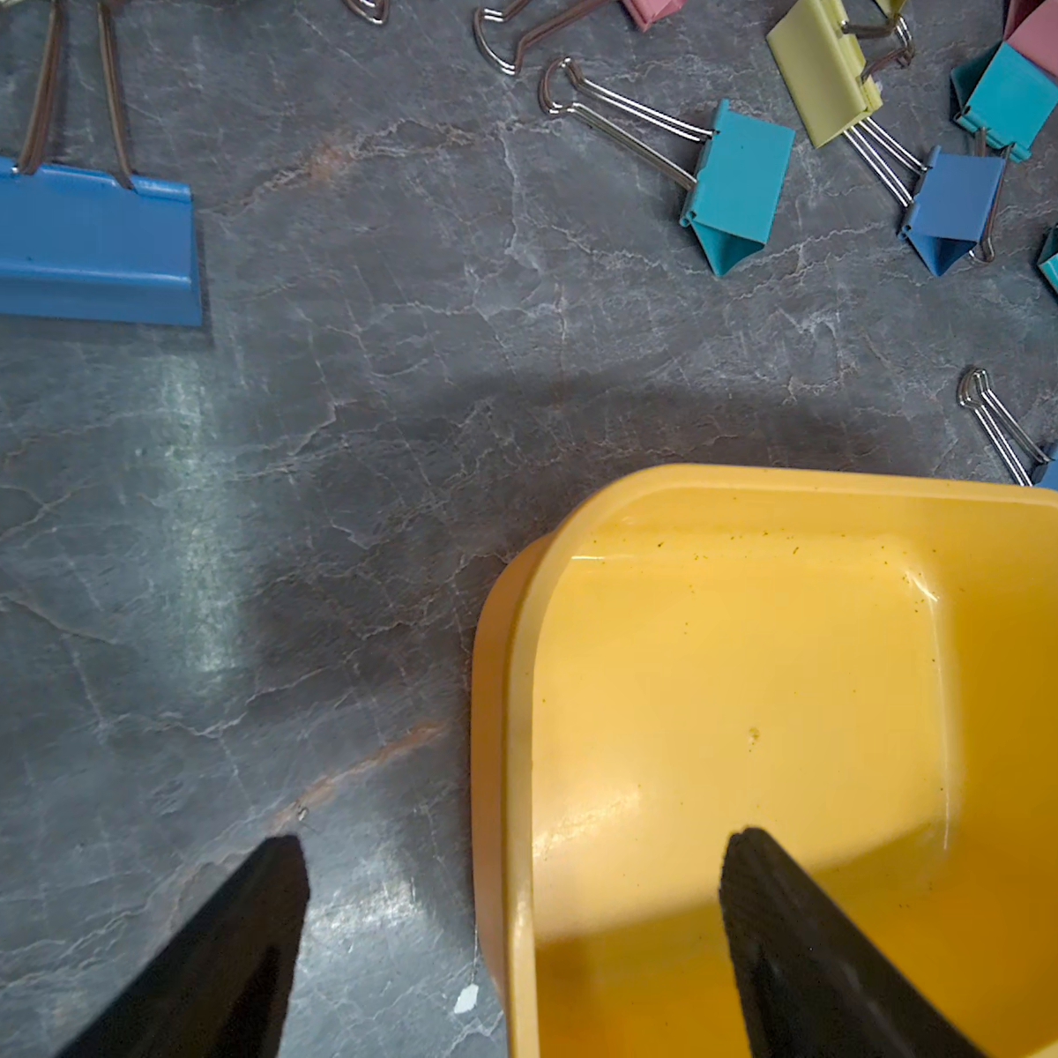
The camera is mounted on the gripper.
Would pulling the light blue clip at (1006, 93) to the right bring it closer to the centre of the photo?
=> no
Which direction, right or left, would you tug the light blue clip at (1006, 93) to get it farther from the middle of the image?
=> right
